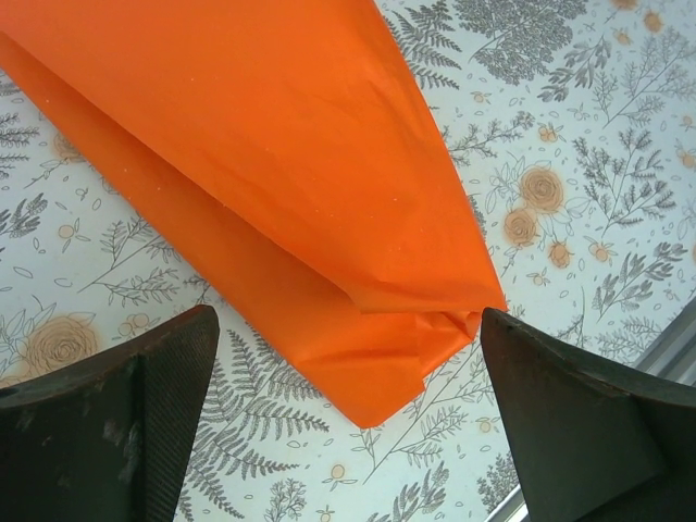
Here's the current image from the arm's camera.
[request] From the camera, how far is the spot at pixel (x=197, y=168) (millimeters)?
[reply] 246 mm
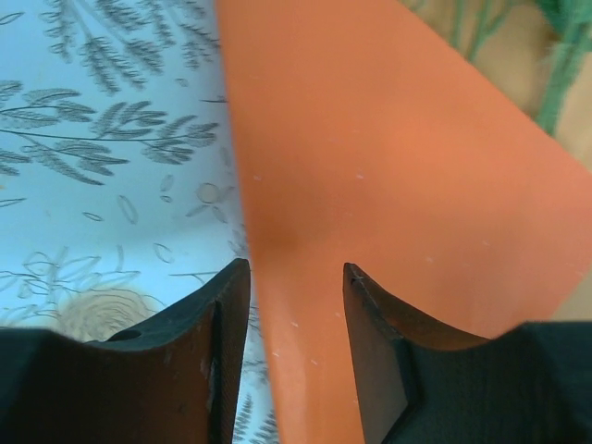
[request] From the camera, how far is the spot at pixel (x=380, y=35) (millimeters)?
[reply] 166 mm
